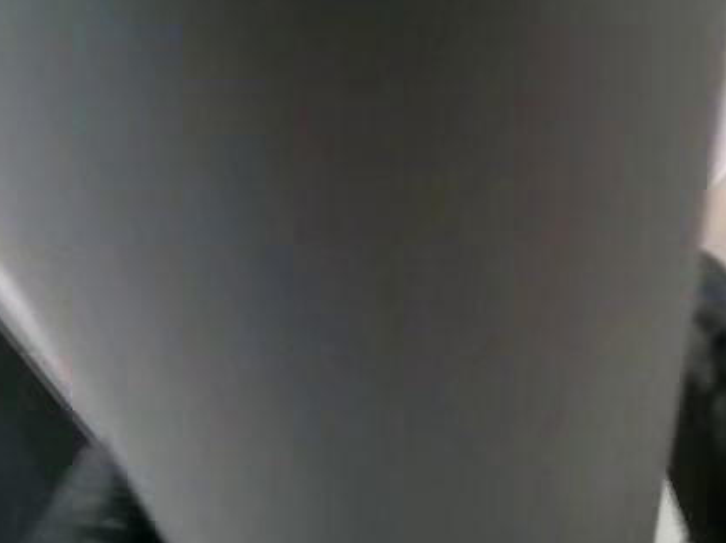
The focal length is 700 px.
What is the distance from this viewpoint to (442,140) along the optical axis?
0.135 ft

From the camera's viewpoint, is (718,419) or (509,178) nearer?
(509,178)

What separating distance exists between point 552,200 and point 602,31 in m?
0.011

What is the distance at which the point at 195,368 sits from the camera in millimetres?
51

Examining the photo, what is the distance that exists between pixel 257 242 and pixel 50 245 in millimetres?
16

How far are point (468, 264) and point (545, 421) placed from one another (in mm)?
18

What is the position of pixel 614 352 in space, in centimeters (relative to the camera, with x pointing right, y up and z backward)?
(2.0, -0.7, -5.6)

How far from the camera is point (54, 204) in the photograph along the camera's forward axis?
0.047 metres

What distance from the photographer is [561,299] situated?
0.051m

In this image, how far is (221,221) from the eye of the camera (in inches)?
1.72

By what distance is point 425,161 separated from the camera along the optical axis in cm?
4.2

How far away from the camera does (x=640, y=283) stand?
5.4cm

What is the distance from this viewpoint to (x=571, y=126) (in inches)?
1.69

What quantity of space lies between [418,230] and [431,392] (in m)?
0.014

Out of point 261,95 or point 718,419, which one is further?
point 718,419

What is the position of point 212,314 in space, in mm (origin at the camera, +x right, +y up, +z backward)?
(-10, -3, -48)

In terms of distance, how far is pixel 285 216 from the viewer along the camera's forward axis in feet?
0.142

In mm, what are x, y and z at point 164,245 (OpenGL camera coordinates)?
(-13, 2, -45)

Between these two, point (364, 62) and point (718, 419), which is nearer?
point (364, 62)
